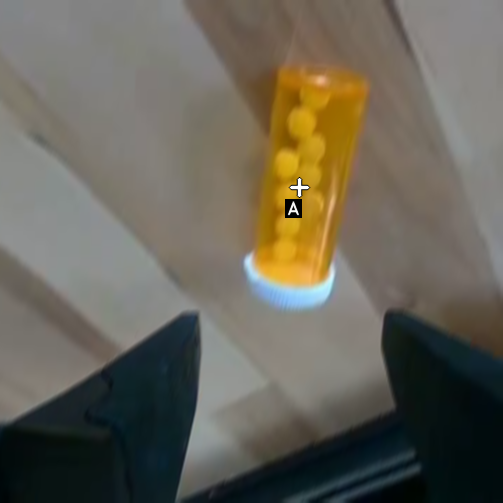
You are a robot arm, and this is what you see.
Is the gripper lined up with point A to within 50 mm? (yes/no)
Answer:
Yes.
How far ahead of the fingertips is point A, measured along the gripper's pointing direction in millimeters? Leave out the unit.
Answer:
34
